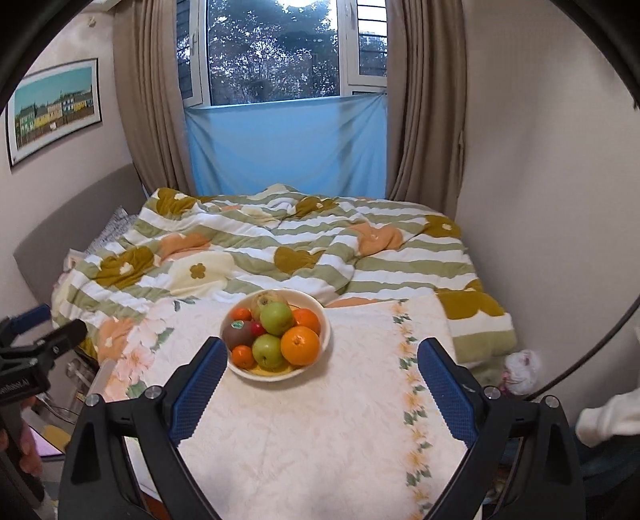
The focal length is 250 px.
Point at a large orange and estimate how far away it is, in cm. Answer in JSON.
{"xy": [299, 343], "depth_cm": 34.5}
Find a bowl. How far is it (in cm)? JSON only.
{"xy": [296, 299], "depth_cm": 47.9}
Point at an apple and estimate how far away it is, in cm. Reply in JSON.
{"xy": [265, 349], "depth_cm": 35.8}
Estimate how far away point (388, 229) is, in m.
1.012
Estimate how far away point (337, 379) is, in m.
0.368
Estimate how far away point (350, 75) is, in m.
1.094
